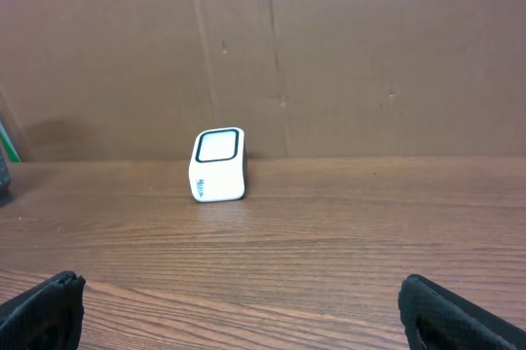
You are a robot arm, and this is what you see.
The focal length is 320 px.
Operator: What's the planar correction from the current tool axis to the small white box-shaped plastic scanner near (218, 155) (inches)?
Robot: 2.1 inches left, then 4.7 inches down
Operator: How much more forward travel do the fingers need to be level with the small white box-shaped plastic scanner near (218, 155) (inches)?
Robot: 16.6 inches
